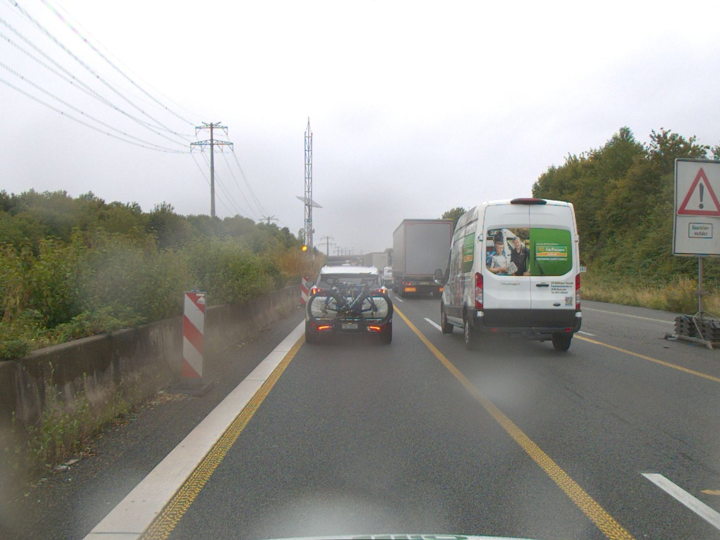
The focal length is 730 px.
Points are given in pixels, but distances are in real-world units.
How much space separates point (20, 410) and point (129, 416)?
6.29 ft

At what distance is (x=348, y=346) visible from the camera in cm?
1464

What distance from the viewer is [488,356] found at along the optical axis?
42.9ft

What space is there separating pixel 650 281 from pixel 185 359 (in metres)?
32.8

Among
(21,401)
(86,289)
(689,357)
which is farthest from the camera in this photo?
(689,357)

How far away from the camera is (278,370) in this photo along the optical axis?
35.9 feet

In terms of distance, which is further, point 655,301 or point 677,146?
point 677,146

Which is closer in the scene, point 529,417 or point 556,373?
point 529,417

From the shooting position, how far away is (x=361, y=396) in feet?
28.7

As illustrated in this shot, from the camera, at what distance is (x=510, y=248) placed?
12.8m

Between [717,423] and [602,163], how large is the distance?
55.4 meters

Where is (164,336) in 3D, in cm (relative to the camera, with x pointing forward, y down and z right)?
(934, 81, -249)

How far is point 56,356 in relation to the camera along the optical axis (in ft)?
20.3

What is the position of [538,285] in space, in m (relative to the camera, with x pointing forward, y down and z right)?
(12.82, 0.26, 3.17)

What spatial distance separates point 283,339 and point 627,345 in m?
7.27

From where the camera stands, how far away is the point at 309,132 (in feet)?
186

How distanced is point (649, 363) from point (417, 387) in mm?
4862

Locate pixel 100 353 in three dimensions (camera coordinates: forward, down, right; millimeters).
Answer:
(7151, 780, -2539)

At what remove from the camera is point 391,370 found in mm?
11257

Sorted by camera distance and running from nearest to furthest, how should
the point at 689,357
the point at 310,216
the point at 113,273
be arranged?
1. the point at 113,273
2. the point at 689,357
3. the point at 310,216

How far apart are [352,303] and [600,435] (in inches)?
308

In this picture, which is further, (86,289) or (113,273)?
(113,273)

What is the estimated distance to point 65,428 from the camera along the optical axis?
18.5ft
